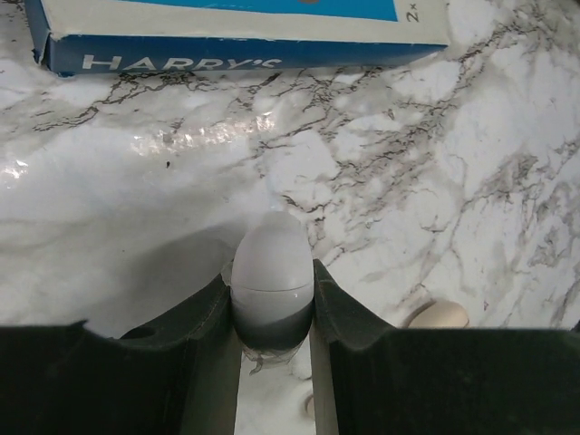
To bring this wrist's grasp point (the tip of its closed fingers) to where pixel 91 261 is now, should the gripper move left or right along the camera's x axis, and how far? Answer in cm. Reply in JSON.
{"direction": "left", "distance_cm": 6.8}

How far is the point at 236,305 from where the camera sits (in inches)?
3.77

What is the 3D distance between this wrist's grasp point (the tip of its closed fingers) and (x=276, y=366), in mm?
62

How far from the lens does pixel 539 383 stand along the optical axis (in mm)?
31

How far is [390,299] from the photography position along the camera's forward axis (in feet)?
0.736

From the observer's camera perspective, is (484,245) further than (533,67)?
No

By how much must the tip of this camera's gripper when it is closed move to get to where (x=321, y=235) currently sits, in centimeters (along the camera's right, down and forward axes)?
(2.2, -1.2, 4.2)

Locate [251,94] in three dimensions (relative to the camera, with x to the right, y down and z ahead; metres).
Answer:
(-0.019, -0.059, 0.164)

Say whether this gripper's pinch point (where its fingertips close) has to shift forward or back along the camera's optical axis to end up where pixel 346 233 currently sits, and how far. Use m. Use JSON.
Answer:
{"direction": "forward", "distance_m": 0.052}

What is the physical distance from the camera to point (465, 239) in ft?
0.886

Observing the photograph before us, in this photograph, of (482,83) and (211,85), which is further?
(482,83)

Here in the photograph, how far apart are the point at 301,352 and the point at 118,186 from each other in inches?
4.76

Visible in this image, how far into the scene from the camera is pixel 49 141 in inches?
4.80

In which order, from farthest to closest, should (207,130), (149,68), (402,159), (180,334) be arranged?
(402,159) > (207,130) > (149,68) > (180,334)

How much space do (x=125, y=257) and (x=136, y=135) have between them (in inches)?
1.88

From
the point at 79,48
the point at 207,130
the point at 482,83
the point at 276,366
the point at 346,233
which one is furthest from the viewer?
the point at 482,83

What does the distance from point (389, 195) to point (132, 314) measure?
156mm

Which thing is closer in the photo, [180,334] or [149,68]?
[180,334]

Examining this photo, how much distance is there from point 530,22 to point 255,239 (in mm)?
361

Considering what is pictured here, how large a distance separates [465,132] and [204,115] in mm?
203

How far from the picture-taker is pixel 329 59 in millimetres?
167

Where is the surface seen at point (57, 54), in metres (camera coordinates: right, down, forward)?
(-0.070, -0.050, 0.104)

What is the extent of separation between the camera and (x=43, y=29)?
0.098 meters

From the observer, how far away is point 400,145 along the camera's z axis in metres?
0.224

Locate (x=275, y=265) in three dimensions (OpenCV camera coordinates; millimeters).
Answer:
(-4, 12, 93)

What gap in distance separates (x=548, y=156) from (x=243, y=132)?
334 mm

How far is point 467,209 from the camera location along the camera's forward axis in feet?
0.885
